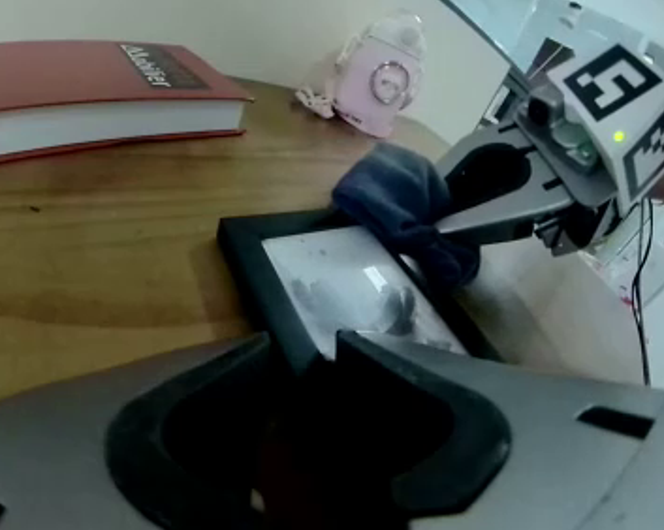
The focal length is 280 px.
Q: depth from camera for pixel (256, 145)
A: About 22.8 cm.
Q: For this image, determine the depth of pixel (98, 170).
A: About 13.2 cm.
Q: How far does the camera sit from pixel (87, 256)?
A: About 10.3 cm.
Q: Camera distance of pixel (93, 49)?
A: About 15.6 cm.
Q: What distance is pixel (104, 254) from the camera at?
A: About 10.8 cm.
Q: Measure the straight-line distance from pixel (256, 145) to pixel (98, 170).
A: About 13.4 cm.
